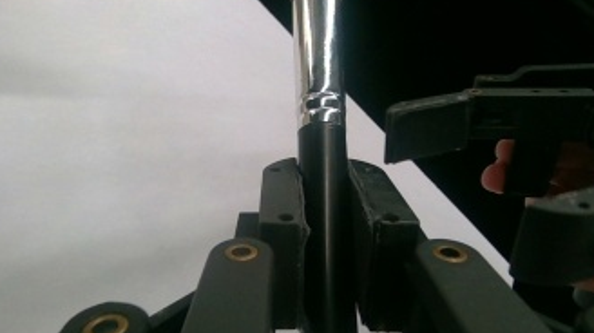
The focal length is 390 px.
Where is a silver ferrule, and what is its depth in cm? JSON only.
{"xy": [316, 47], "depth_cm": 9.6}
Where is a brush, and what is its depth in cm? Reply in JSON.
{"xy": [335, 295], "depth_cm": 7.9}
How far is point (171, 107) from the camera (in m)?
0.244
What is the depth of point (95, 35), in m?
0.246
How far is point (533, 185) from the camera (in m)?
0.177
